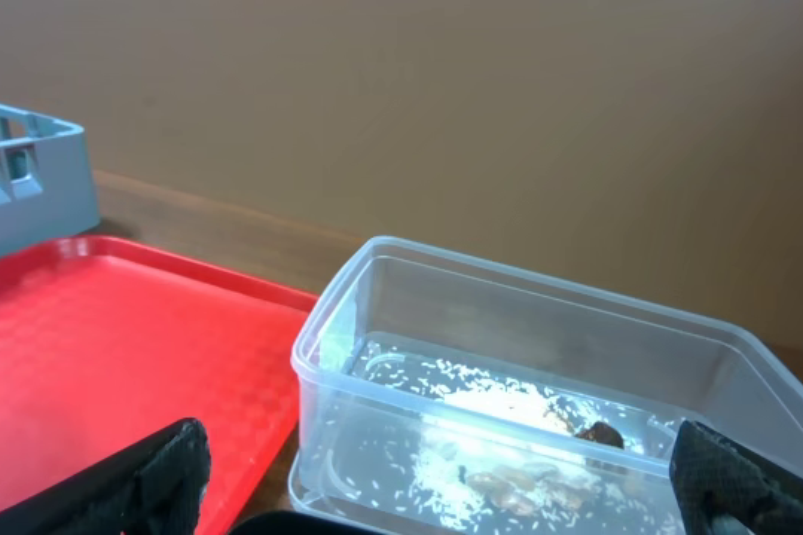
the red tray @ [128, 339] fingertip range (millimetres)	363
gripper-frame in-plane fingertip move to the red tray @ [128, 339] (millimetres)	241 left, 133 down
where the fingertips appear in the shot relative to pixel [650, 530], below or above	above
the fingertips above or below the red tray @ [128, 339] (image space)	below
